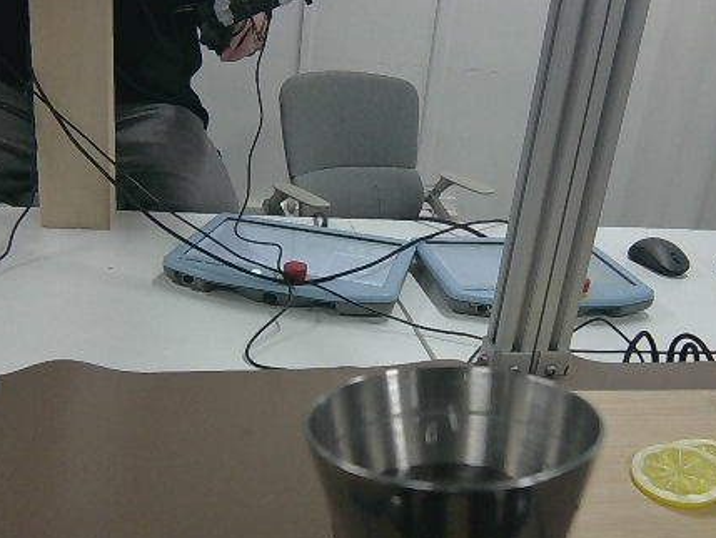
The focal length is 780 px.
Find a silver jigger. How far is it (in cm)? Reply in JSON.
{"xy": [451, 468], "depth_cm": 14.5}
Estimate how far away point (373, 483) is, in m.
0.11
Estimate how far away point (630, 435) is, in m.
0.53
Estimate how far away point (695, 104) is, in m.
2.58
